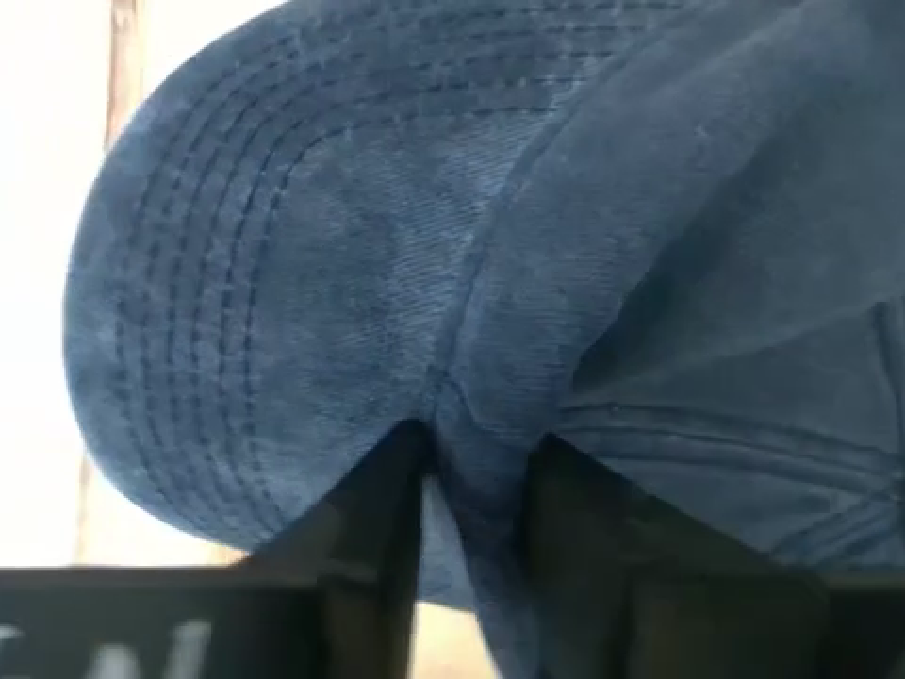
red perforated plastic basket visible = No.
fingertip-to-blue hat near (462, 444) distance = 17 mm.
